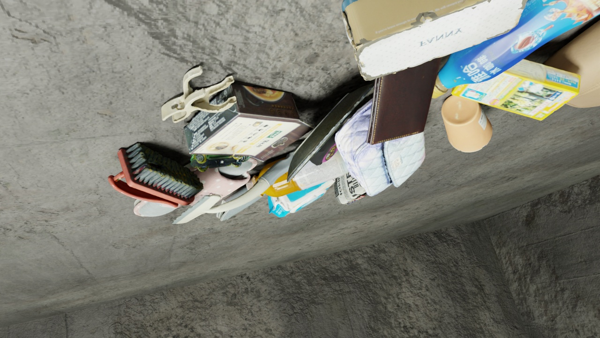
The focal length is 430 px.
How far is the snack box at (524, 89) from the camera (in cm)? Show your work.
Edges: (452, 93), (580, 77)
Physical size ≈ 18.1 cm
Size in the image = sqrt((580 - 452)^2 + (93 - 77)^2) = 129 px
Depth = focal length * physical size / size in the image = 430 * 18.1 / 129 = 60.3 cm
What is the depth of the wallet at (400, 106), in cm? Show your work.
Edges: (441, 58), (369, 143)
Physical size ≈ 14.0 cm
Size in the image = sqrt((441 - 369)^2 + (143 - 58)^2) = 111 px
Depth = focal length * physical size / size in the image = 430 * 14.0 / 111 = 54.2 cm
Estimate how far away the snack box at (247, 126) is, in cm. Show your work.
Edges: (194, 116), (311, 127)
Physical size ≈ 15.5 cm
Size in the image = sqrt((311 - 194)^2 + (127 - 116)^2) = 118 px
Depth = focal length * physical size / size in the image = 430 * 15.5 / 118 = 56.5 cm
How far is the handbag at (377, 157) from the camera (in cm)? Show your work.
Edges: (348, 119), (408, 178)
Physical size ≈ 13.3 cm
Size in the image = sqrt((408 - 348)^2 + (178 - 119)^2) = 84 px
Depth = focal length * physical size / size in the image = 430 * 13.3 / 84 = 68.1 cm
